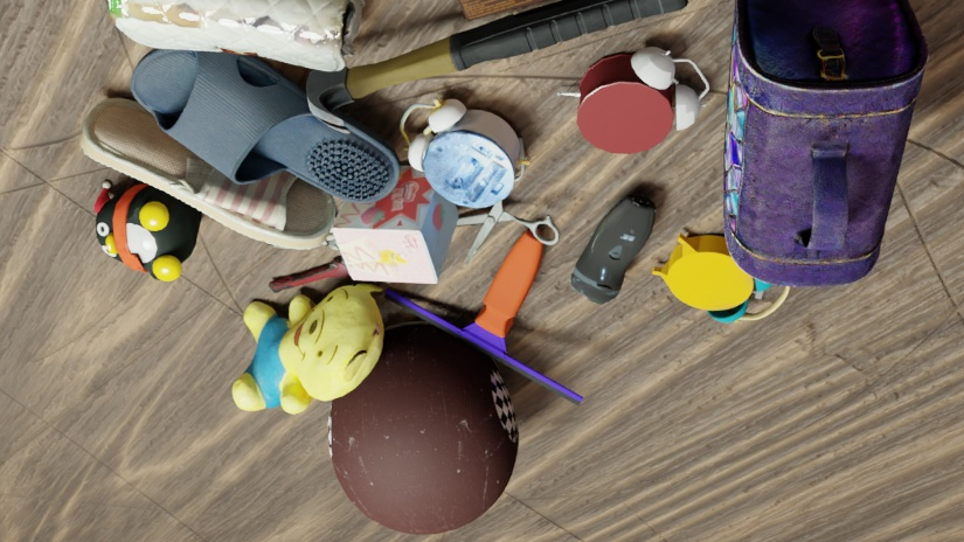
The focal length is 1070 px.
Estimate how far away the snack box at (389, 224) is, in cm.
107.1
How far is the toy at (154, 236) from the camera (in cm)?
114.5
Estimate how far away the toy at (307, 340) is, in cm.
120.5
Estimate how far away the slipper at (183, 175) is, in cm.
105.0
